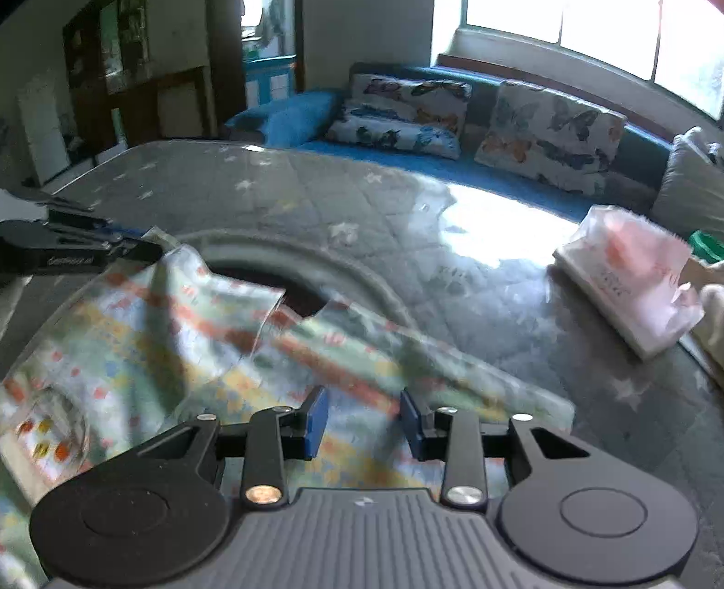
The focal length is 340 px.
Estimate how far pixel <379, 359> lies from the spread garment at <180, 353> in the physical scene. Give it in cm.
Roughly 12.1 centimetres
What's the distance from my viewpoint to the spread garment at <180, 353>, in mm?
Roughly 186 millimetres
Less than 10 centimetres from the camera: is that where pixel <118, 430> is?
No
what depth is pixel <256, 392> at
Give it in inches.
Roughly 6.6 inches
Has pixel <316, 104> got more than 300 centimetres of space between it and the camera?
No
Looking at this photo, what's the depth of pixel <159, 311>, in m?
Roughly 0.213 metres
